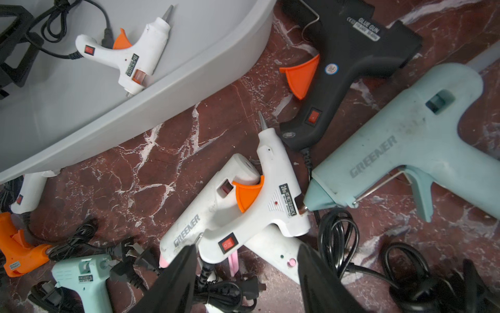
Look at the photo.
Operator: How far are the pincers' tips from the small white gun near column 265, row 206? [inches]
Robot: 3.0 inches from the fingertips.
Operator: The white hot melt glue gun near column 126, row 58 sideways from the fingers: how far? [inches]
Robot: 6.6 inches to the left, approximately.
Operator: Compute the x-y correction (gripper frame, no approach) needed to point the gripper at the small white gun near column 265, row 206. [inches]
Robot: The in-plane displacement from the gripper axis to the small white gun near column 265, row 206 amounts to 0.7 inches to the right and 1.2 inches down.
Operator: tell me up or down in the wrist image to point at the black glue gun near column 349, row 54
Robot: Shift up, then it points at the black glue gun near column 349, row 54.
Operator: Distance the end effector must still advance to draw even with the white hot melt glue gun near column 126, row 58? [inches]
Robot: The white hot melt glue gun near column 126, row 58: 8.2 inches.
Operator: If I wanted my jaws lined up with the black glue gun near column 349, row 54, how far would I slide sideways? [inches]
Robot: Around 3.7 inches to the right.
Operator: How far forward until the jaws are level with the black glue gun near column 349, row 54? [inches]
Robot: The black glue gun near column 349, row 54: 4.8 inches.
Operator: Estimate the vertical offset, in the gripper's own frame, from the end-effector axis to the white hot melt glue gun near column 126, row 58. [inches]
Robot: Should be 3.6 inches up.
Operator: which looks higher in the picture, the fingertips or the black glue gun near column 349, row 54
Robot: The black glue gun near column 349, row 54 is higher in the picture.
